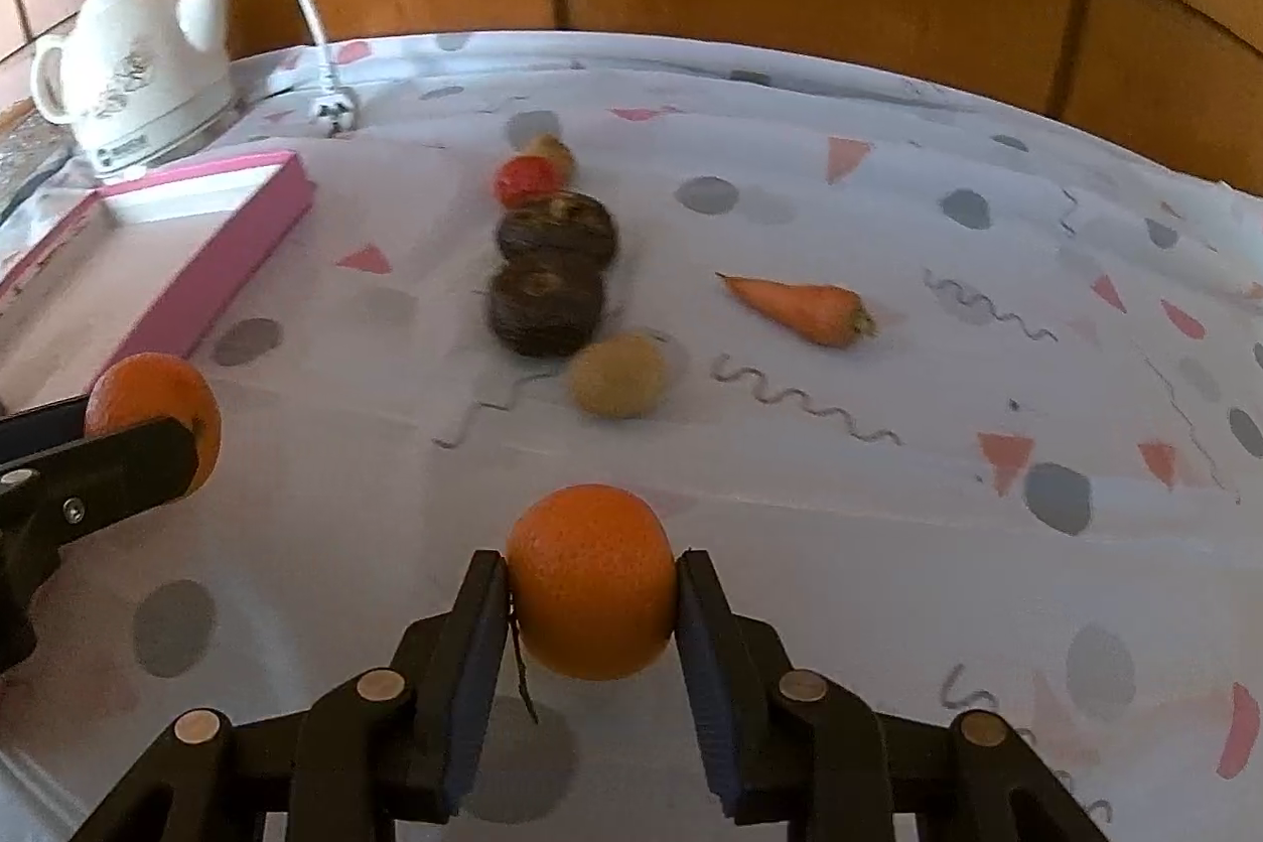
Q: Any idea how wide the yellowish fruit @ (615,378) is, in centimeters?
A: 3.0 cm
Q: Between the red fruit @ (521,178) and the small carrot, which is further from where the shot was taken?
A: the red fruit
